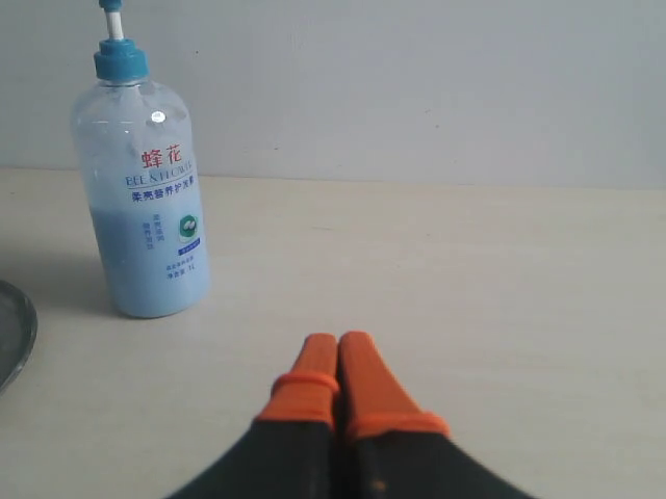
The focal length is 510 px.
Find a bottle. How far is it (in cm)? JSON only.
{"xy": [130, 124], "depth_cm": 36.8}
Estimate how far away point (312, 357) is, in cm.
10.3
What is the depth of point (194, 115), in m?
0.674
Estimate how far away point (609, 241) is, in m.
0.566
